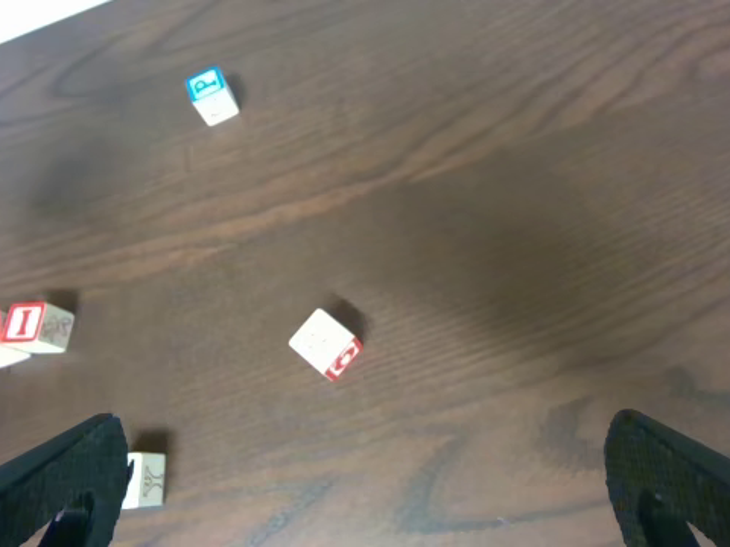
Input: Judging by the image, how wide do you think the red-and-white block at (324, 342) is?
Output: 1.5 inches.
Input: What's the distance to the pale cube at (145, 486) from the camera position?
Output: 11.6 inches.
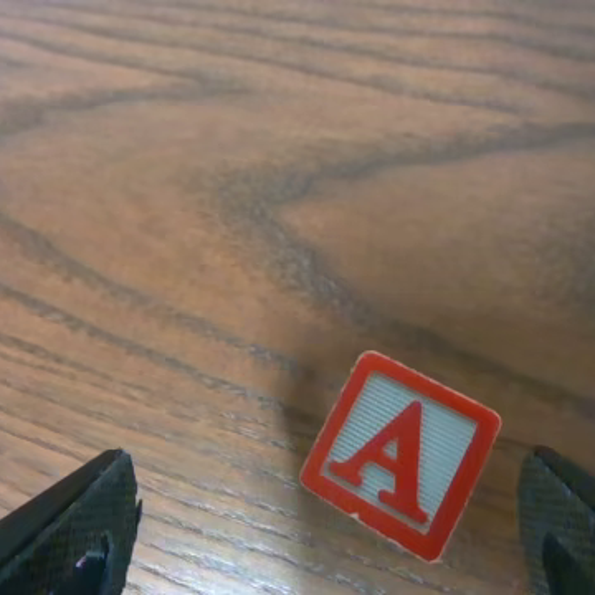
Input: Judging by the image, how wide do you think the red-lettered block is?
Output: 1.1 inches.
Input: What's the distance to the red-lettered block from the camera position?
Output: 3.8 inches.
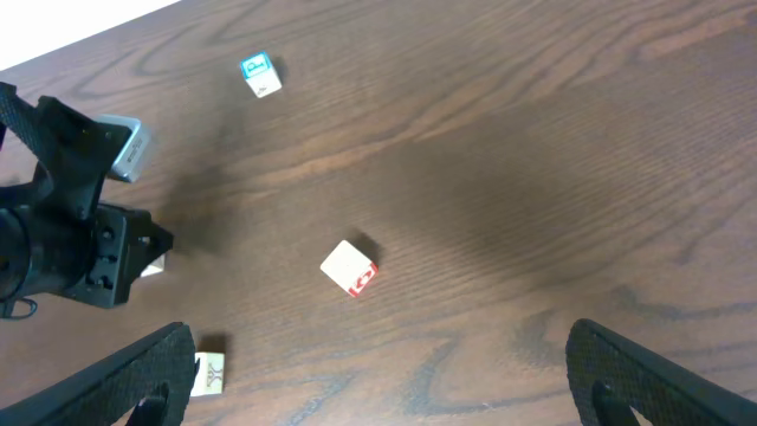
Input: What's the distance to the red-and-white block at (348, 266) from the camera position?
Output: 11.8 inches.
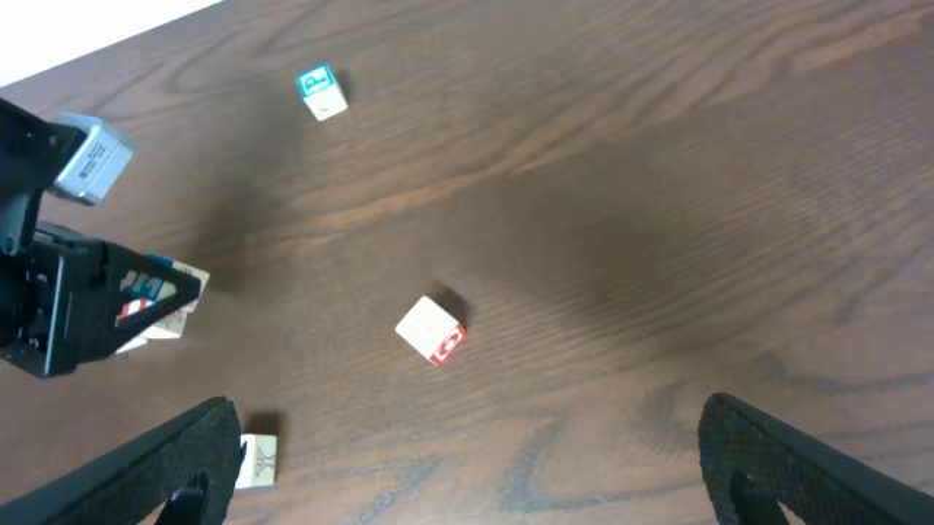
Input: What's the distance to the red-and-white block at (429, 328) from the camera position?
Output: 11.8 inches.
